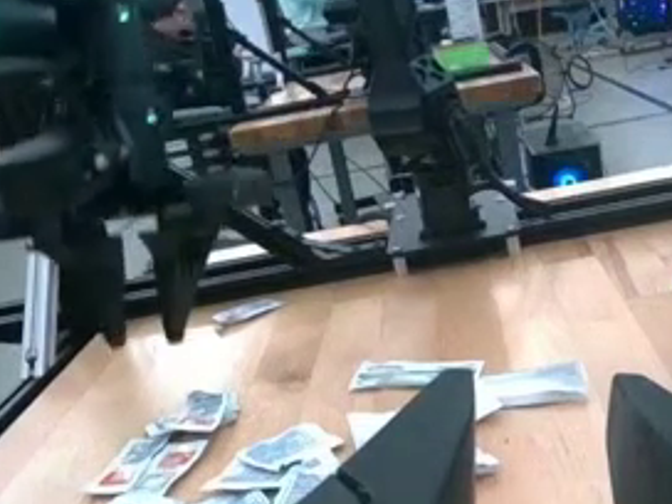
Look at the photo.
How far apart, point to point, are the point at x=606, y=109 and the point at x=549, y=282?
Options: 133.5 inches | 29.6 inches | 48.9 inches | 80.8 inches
133.5 inches
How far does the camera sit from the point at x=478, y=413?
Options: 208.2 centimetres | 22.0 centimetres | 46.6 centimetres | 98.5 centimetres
46.6 centimetres
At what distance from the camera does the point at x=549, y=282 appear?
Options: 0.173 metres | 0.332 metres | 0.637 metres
0.637 metres
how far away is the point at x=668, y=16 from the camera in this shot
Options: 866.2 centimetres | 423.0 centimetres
423.0 centimetres
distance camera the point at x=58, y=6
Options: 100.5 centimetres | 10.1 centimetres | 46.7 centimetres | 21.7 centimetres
46.7 centimetres
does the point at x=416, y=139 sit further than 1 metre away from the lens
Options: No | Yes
No
